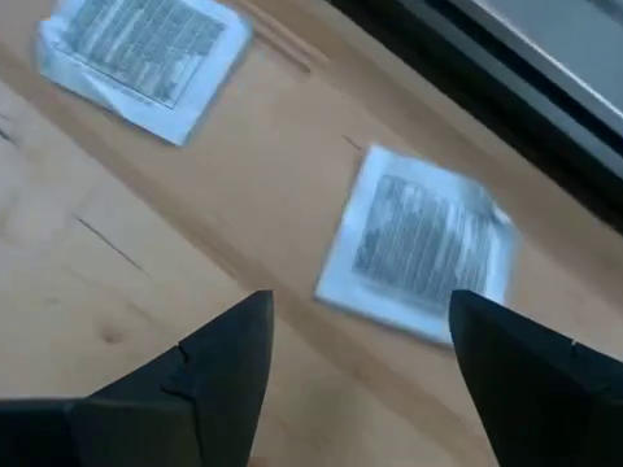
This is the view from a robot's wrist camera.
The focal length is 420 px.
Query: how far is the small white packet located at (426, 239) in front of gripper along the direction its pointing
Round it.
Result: 3 centimetres
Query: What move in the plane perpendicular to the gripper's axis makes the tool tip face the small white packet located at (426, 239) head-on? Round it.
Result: right by 2 centimetres, up by 1 centimetre
